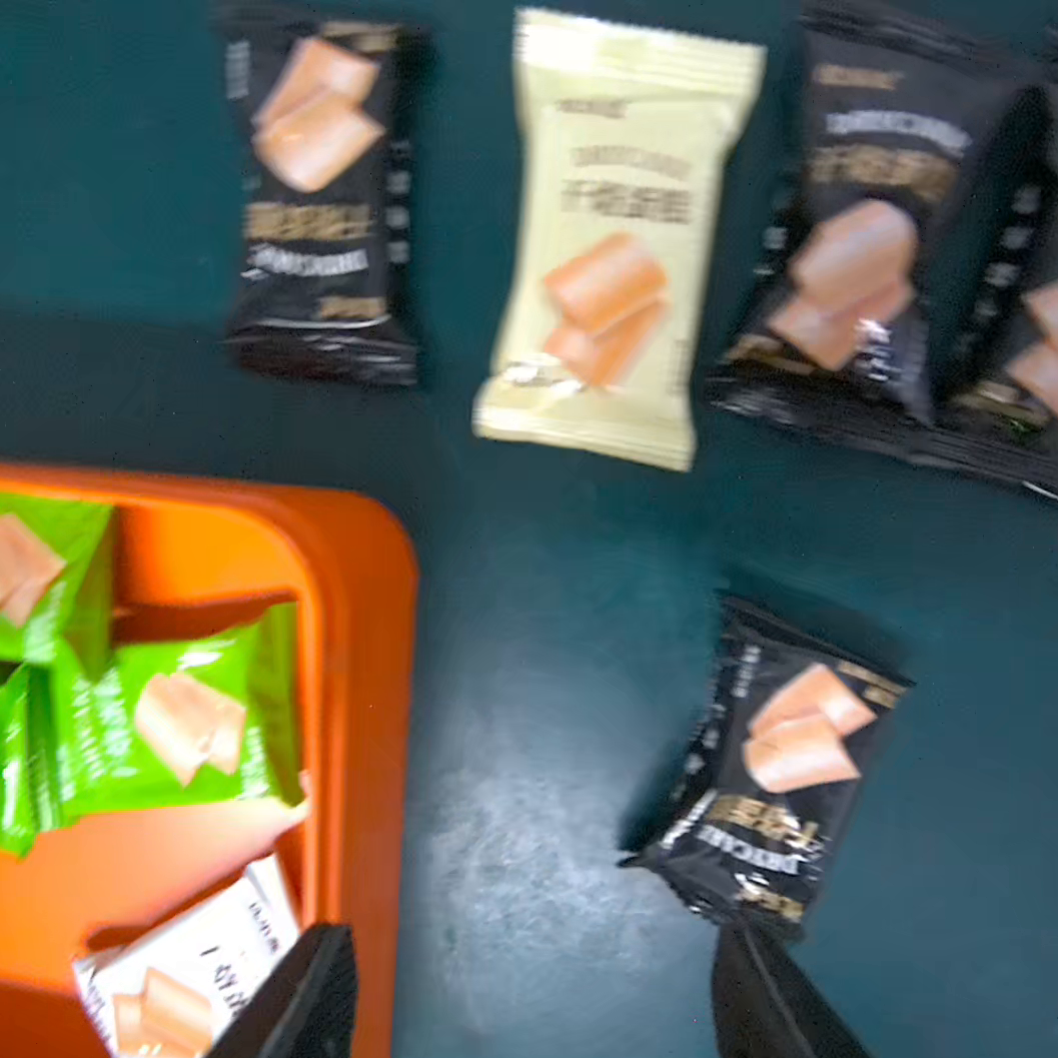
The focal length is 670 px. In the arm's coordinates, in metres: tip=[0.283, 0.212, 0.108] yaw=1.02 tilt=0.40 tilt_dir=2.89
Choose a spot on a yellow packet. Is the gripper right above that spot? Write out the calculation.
Yellow packet: at (633, 102)
Spot straight below the gripper: (547, 751)
Offset right in the picture ≈ 0.020 m
Offset up in the picture ≈ 0.154 m
Picture right, in the arm's axes = (cos(yaw), sin(yaw)) = (cos(1.02), sin(1.02)) = (0.523, 0.852)
Picture up, in the arm's axes = (-sin(yaw), cos(yaw)) = (-0.852, 0.523)
Move = offset right × picture right + offset up × picture up = 0.020 × (0.523, 0.852) + 0.154 × (-0.852, 0.523) = (-0.121, 0.098) m
Goal = tip + move = (0.283, 0.212) + (-0.121, 0.098) = (0.162, 0.310) m
Length of the move = √((-0.121)² + 0.098²) = 0.156 m
Lined up (within 0.02 m)? 0.156 ≥ 0.02, so no
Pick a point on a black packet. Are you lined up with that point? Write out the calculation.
Black packet: at (312, 72)
Spot straight below the gripper: (547, 751)
Offset right in the picture ≈ -0.060 m
Offset up in the picture ≈ 0.167 m
Picture right, in the arm's axes = (cos(yaw), sin(yaw)) = (cos(1.02), sin(1.02)) = (0.523, 0.852)
Picture up, in the arm's axes = (-sin(yaw), cos(yaw)) = (-0.852, 0.523)
Move = offset right × picture right + offset up × picture up = -0.060 × (0.523, 0.852) + 0.167 × (-0.852, 0.523) = (-0.174, 0.036) m
Goal = tip + move = (0.283, 0.212) + (-0.174, 0.036) = (0.109, 0.248) m
Length of the move = √((-0.174)² + 0.036²) = 0.178 m
Lined up (within 0.02 m)? 0.178 ≥ 0.02, so no
